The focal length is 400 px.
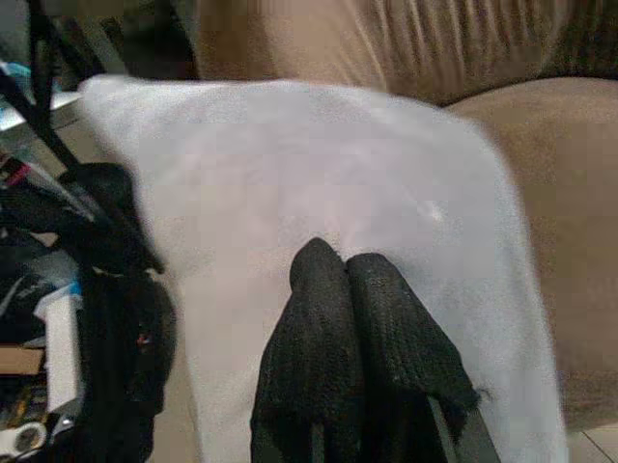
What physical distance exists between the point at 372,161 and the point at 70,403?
82.0cm

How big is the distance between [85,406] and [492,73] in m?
0.912

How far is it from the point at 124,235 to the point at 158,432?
46.9 cm

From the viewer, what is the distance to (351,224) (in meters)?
0.105

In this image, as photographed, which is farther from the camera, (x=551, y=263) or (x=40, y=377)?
(x=40, y=377)

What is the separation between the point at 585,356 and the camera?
0.404 m

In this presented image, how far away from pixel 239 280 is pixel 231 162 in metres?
0.050

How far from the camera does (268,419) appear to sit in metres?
0.058

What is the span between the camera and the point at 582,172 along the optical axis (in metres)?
0.523

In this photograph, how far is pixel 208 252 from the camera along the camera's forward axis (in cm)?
13.7

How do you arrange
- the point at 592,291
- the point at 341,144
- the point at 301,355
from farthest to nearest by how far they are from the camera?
the point at 592,291 > the point at 341,144 > the point at 301,355

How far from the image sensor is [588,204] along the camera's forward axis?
1.597 feet

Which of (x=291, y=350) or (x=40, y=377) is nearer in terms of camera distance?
(x=291, y=350)

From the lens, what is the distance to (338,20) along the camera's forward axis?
53.3cm

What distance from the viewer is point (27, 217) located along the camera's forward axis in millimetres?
880

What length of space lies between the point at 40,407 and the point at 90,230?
0.404 meters

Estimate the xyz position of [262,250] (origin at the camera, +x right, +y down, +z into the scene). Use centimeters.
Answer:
(-1.5, 0.5, 12.0)

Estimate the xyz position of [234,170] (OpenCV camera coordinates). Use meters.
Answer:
(-0.029, -0.024, 0.146)

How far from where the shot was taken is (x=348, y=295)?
7.5 cm

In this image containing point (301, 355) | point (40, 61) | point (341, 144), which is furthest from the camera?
point (40, 61)

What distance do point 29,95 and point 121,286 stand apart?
1.426ft

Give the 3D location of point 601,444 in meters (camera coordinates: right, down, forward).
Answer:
(0.498, 0.360, 0.678)

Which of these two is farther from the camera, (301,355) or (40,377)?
(40,377)
